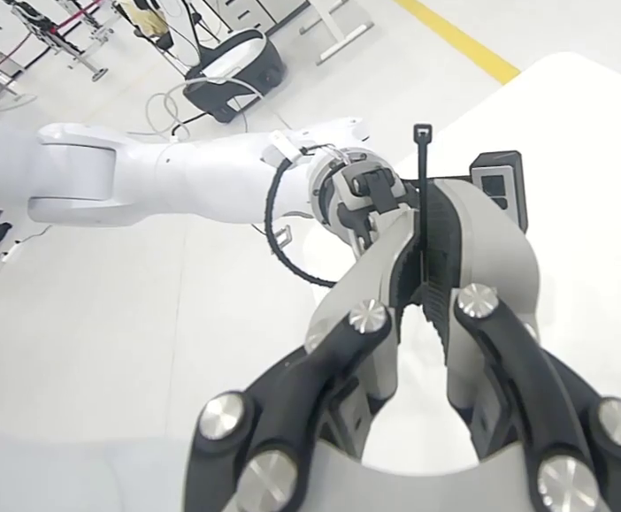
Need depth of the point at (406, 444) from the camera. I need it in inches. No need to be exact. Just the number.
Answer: 18
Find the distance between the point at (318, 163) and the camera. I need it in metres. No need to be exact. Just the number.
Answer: 0.33
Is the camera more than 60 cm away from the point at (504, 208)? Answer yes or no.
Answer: No
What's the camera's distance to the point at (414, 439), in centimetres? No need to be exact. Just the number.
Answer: 45
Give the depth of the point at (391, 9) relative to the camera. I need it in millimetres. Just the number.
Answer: 2489
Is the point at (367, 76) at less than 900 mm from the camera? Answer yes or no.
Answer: No
